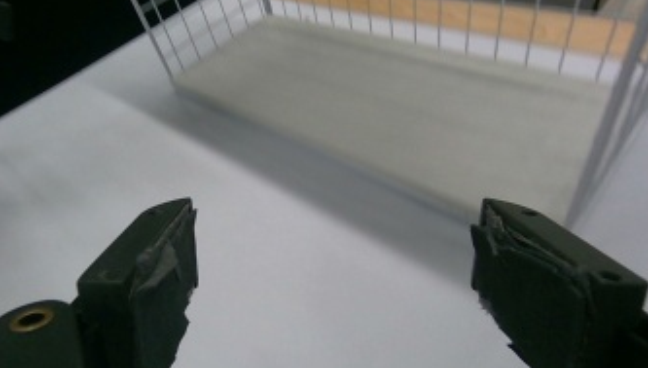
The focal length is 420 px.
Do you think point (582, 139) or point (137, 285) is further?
point (582, 139)

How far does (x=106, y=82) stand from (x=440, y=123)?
403mm

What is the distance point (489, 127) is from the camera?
311 mm

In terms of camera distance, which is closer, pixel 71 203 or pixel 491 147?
pixel 491 147

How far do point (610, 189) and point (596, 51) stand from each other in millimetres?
164

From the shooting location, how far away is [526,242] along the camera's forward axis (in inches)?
3.20

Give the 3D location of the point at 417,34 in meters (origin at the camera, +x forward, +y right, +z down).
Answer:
(0.429, 0.091, -0.147)

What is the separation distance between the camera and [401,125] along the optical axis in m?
0.33

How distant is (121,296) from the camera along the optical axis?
0.06 meters

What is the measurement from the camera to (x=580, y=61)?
36.3 centimetres

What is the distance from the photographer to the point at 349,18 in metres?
0.47

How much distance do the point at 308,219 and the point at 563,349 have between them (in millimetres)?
236

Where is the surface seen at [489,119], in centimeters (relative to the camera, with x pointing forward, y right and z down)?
(31.6, 11.9, -4.6)

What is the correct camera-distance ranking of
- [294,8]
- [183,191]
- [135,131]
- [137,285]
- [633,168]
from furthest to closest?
1. [294,8]
2. [135,131]
3. [183,191]
4. [633,168]
5. [137,285]

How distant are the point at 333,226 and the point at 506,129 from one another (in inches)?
5.51

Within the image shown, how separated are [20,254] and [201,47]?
0.990 feet

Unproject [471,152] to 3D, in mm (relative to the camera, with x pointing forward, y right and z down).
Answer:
(297, 101, -21)

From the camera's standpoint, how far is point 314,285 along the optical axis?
0.26m

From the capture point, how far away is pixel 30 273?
310 mm

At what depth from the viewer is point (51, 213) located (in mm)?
355

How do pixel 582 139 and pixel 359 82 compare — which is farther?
pixel 359 82

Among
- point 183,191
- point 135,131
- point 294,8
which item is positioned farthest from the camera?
point 294,8

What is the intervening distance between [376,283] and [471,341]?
0.202 feet
